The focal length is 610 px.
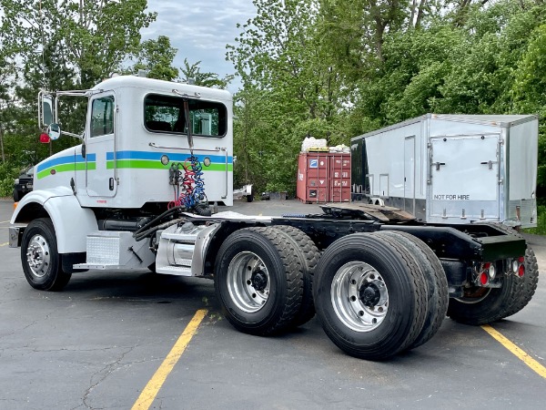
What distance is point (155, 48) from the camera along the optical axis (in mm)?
44562

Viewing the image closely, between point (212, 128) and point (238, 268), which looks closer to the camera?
point (238, 268)

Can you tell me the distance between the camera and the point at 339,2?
2858cm

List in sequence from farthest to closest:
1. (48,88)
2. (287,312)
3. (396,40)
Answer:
(48,88) > (396,40) > (287,312)

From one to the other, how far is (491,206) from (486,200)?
163mm

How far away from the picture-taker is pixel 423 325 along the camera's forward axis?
17.3 ft

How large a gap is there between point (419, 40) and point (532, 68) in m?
10.6

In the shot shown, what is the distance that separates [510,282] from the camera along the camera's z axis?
6.47 metres

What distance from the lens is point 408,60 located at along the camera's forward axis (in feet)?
89.4

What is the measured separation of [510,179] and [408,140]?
2863 millimetres

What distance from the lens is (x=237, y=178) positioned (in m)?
39.9

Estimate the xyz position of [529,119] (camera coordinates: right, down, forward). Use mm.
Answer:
(5811, -1930, 13836)

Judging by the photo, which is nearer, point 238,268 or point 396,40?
point 238,268

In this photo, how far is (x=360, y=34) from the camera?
28.9 metres

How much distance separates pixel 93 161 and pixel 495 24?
1965cm

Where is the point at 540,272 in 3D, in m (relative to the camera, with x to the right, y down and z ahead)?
(4.95, 1.26, 11.30)

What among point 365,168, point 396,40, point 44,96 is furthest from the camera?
point 396,40

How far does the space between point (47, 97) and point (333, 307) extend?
203 inches

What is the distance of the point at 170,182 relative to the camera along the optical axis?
8.50 m

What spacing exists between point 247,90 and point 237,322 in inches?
1425

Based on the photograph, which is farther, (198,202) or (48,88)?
(48,88)

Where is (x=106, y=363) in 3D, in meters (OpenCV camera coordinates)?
(-1.48, 1.42, 5.44)

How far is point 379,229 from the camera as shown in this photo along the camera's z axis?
6102 millimetres
